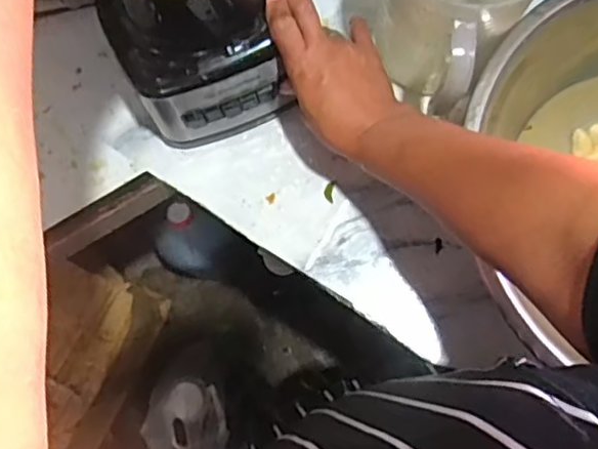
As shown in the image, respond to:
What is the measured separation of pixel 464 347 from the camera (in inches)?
22.64

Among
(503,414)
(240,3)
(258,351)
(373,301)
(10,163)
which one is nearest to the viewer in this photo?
(10,163)

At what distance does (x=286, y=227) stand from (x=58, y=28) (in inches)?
12.02

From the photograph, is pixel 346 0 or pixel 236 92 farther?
pixel 346 0

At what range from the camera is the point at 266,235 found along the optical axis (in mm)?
601

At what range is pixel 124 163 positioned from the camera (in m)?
0.620

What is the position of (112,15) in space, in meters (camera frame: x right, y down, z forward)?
(-0.143, -0.162, 0.495)

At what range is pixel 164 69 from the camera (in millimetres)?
500

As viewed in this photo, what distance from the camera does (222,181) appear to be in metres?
0.611

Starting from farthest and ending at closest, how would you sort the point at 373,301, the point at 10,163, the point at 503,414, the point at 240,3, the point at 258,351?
the point at 258,351 > the point at 373,301 > the point at 240,3 > the point at 503,414 > the point at 10,163

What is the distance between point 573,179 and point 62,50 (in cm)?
51.5

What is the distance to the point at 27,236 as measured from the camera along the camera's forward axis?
19.3 cm

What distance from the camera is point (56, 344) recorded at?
3.214ft

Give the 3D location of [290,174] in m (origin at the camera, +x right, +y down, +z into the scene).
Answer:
(-0.008, -0.048, 0.611)

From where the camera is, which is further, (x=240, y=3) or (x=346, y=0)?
(x=346, y=0)

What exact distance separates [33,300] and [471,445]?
0.157 metres

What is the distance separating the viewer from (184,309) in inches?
50.12

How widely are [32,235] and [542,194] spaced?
24.7cm

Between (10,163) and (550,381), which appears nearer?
(10,163)

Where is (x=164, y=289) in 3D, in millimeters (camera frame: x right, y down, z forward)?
(-253, 118, 1265)

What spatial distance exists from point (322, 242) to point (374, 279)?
5.8 cm

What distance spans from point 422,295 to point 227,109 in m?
0.240

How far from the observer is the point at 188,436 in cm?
95.5
